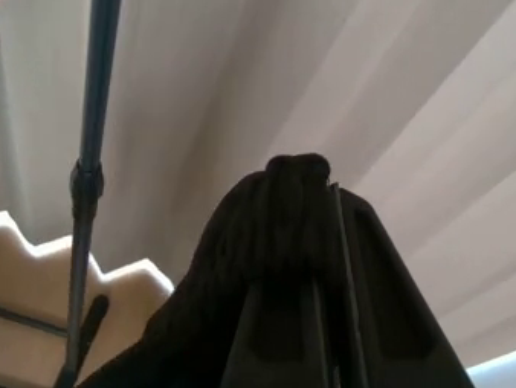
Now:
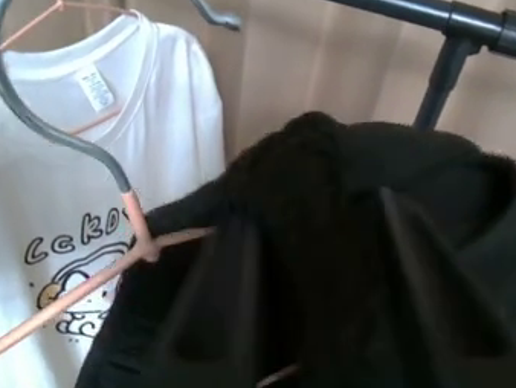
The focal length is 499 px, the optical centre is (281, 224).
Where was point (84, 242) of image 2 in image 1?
out of view
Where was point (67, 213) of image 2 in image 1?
out of view
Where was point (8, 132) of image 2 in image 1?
out of view
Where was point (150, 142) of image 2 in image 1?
out of view
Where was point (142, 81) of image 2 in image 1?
out of view
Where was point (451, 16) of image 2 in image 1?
out of view
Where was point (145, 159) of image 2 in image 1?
out of view
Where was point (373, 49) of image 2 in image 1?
out of view
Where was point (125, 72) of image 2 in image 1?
out of view
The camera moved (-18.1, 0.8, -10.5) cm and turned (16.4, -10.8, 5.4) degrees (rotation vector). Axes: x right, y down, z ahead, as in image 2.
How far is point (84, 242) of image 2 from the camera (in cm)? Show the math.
In image 1: out of view, so can't triangulate
Depth ≈ 62.7 cm
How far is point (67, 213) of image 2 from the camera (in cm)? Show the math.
In image 1: out of view, so can't triangulate
Depth ≈ 58.6 cm
